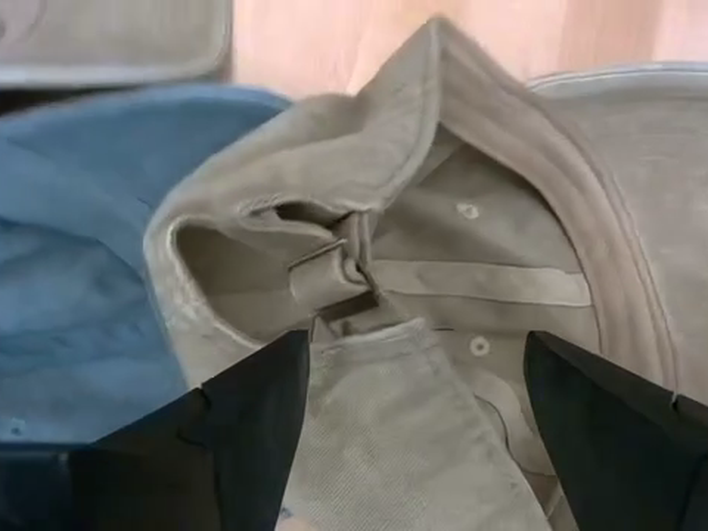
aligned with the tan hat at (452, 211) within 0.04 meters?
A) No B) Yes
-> B
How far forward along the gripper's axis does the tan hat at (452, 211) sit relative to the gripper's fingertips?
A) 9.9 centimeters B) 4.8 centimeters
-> A
